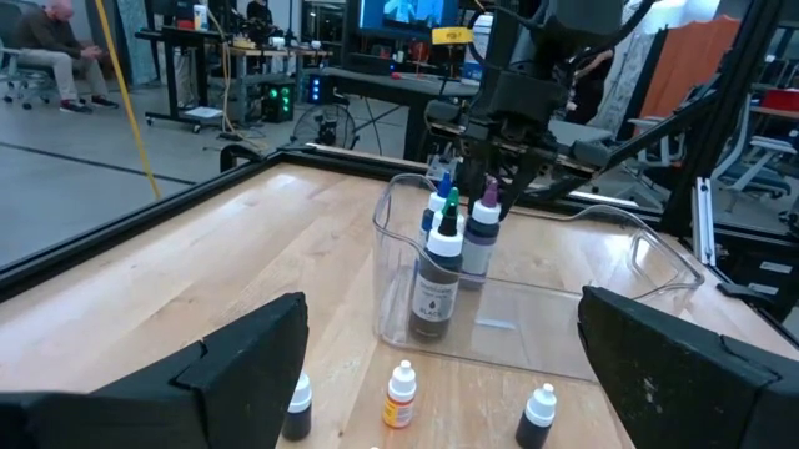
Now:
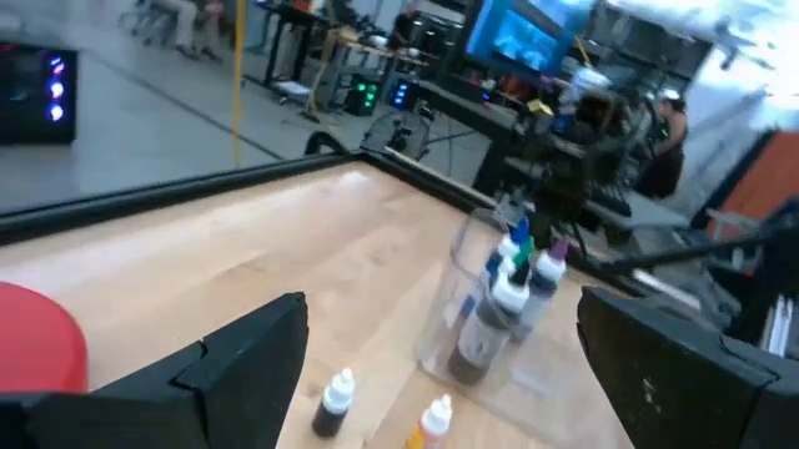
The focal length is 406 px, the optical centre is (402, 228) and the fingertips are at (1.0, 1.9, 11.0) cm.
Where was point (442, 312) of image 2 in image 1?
[391, 283]
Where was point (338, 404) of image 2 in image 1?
[300, 402]
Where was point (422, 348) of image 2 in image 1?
[379, 322]
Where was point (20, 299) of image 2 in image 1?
out of view
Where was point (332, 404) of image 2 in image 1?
[294, 404]
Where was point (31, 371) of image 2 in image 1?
out of view
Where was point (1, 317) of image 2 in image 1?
out of view
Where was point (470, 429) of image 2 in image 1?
[444, 381]
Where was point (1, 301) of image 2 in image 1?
out of view
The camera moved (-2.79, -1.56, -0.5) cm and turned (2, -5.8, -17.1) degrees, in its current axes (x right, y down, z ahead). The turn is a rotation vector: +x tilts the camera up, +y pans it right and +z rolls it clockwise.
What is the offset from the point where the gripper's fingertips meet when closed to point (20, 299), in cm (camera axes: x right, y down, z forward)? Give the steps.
Match in image 1: out of view, so can't triangulate
Depth by eye ≈ 23.5 cm
Right of the camera ≈ -22.5 cm
Down from the camera ≈ 4.2 cm
Offset = (right, down, depth) − fingertips = (-22.5, 4.2, 23.5) − (1.0, 1.9, 11.0) = (-23.5, 2.3, 12.5) cm
If I closed now, would that point be between the fingertips? no
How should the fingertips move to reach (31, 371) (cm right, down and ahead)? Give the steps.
Match in image 1: out of view, so can't triangulate
Depth by eye ≈ 20.2 cm
Right of the camera ≈ -18.7 cm
Down from the camera ≈ 7.2 cm
Offset = (right, down, depth) − fingertips = (-18.7, 7.2, 20.2) − (1.0, 1.9, 11.0) = (-19.7, 5.3, 9.2) cm
If I closed now, would that point be between the fingertips? no
